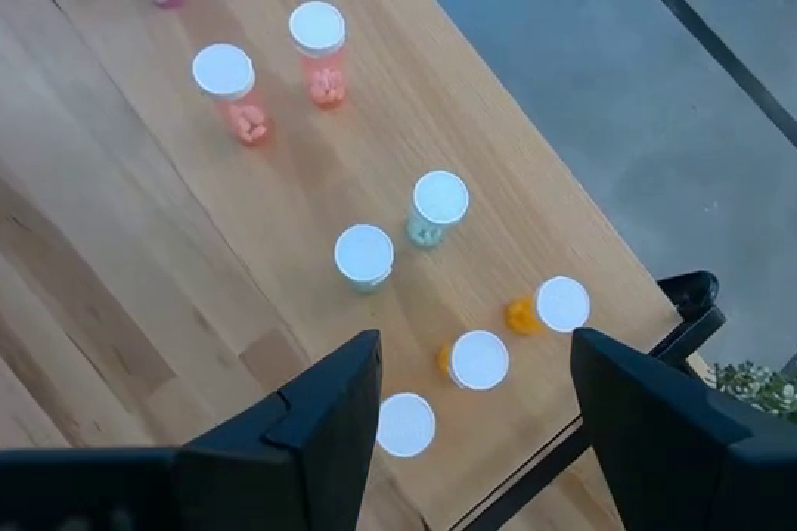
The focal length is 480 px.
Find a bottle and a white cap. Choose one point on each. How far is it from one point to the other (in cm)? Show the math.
Bottle: pixel (225, 74), depth ≈ 21.9 cm
White cap: pixel (408, 419), depth ≈ 20.4 cm
Offset in the image plane ≈ 17.6 cm
Depth offset = 21.9 − 20.4 = 1.5 cm
Straight-line distance = √(offset in the image plane² + depth offset²) = √(17.6² + 1.5²) = 17.7 cm
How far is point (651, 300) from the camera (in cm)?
29.9
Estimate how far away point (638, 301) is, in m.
0.297
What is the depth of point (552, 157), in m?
0.304
